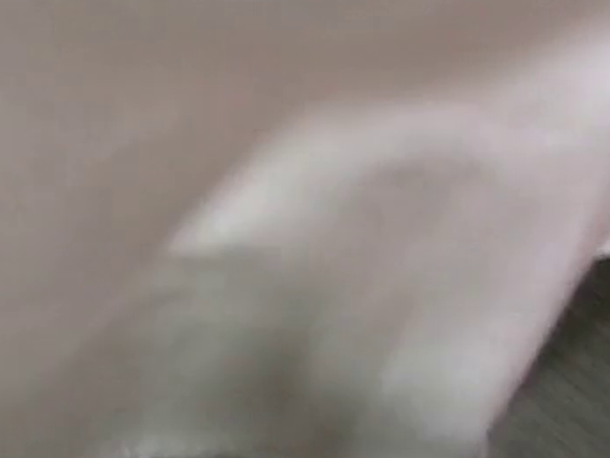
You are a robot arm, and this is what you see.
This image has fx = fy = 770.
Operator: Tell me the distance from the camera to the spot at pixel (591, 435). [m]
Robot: 0.209
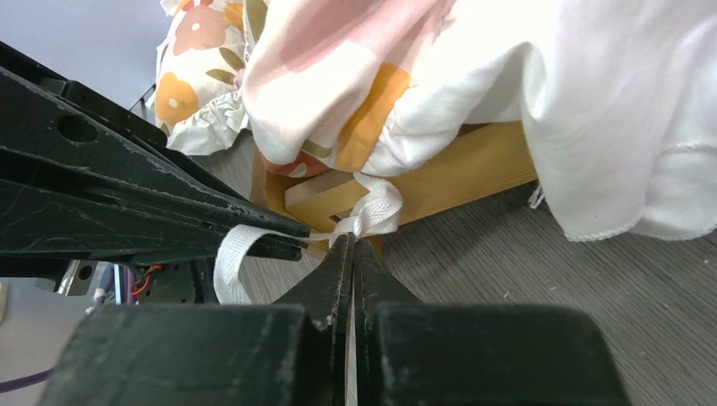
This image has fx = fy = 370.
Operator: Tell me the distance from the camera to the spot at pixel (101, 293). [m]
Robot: 0.393
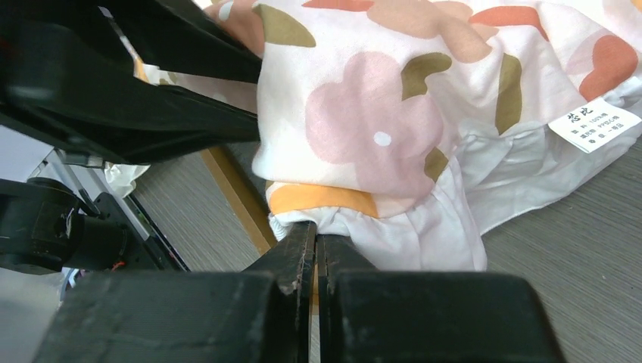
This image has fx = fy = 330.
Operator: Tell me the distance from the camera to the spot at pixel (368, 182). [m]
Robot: 0.123
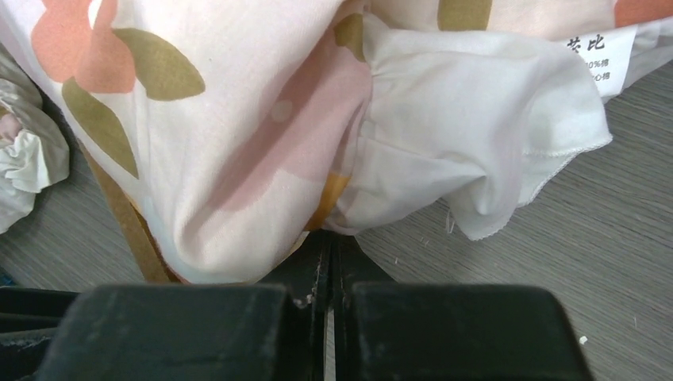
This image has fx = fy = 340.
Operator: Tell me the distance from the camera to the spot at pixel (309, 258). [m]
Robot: 0.100
